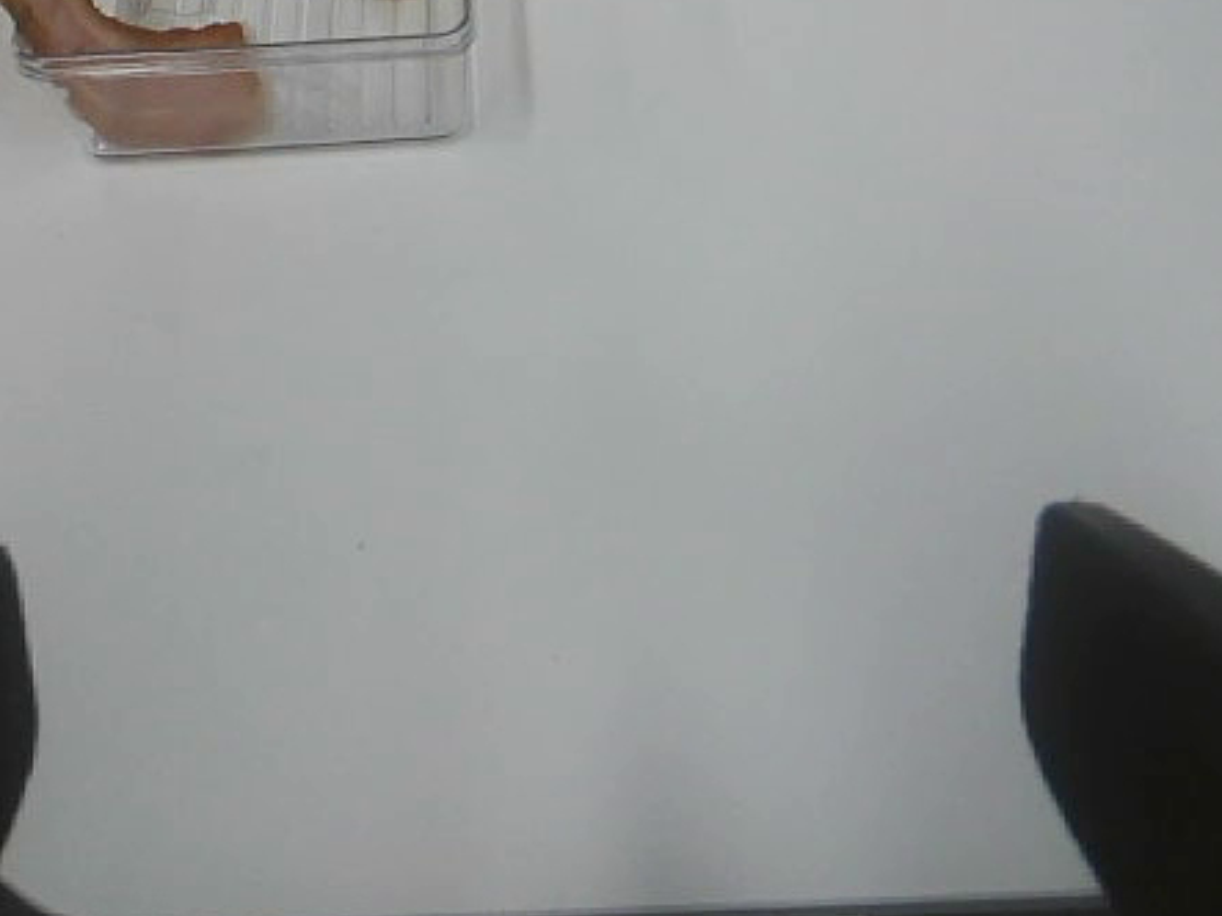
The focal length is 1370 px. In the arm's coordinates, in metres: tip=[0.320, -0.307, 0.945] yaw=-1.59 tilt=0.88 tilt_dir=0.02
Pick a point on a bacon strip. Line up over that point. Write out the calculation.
Bacon strip: at (164, 111)
Spot straight below the gripper: (523, 879)
Gap right in the image ~ -0.106 m
Gap up in the image ~ 0.215 m
Image right, in the arm's axes = (cos(yaw), sin(yaw)) = (cos(-1.59), sin(-1.59)) = (-0.019, -1.000)
Image up, in the arm's axes = (-sin(yaw), cos(yaw)) = (1.000, -0.019)
Move = gap right * image right + gap up * image up = -0.106 * (-0.019, -1.000) + 0.215 * (1.000, -0.019) = (0.217, 0.102) m
Target = tip + move = (0.320, -0.307) + (0.217, 0.102) = (0.537, -0.205) m
Distance to move = sqrt(0.217**2 + 0.102**2) = 0.240 m
Lined up already (within 0.02 m)? 0.240 >= 0.02, so no
